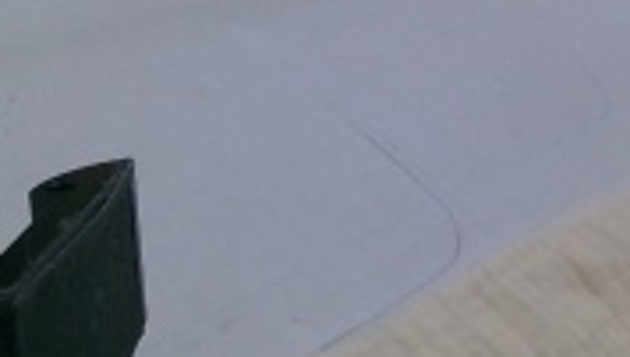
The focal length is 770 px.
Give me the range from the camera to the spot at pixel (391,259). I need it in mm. 242 mm
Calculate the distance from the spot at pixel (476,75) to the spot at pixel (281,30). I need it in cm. 8.8 cm
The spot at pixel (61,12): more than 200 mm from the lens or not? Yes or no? yes
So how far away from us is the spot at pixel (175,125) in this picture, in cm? 27.3 cm
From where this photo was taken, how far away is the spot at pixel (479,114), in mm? 315 mm
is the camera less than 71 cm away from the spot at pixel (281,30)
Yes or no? yes
